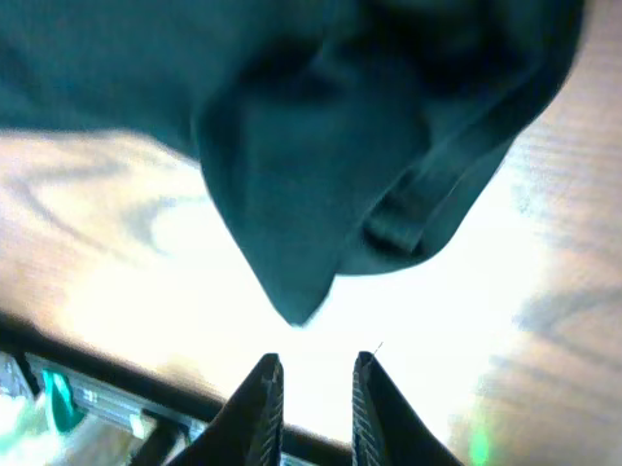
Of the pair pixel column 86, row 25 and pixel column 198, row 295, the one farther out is pixel column 198, row 295.
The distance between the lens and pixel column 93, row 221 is twenty-eight centimetres.
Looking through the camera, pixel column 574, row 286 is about nineteen centimetres away.
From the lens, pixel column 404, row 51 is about fifteen centimetres away.
